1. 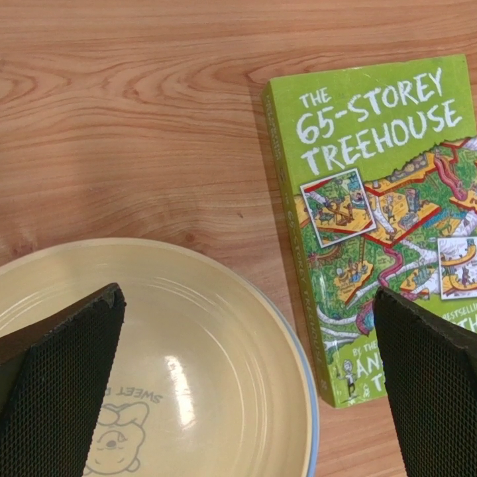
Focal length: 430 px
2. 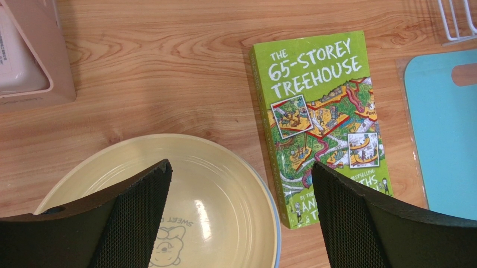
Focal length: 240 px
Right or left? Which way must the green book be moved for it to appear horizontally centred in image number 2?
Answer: left
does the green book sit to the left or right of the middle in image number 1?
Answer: right
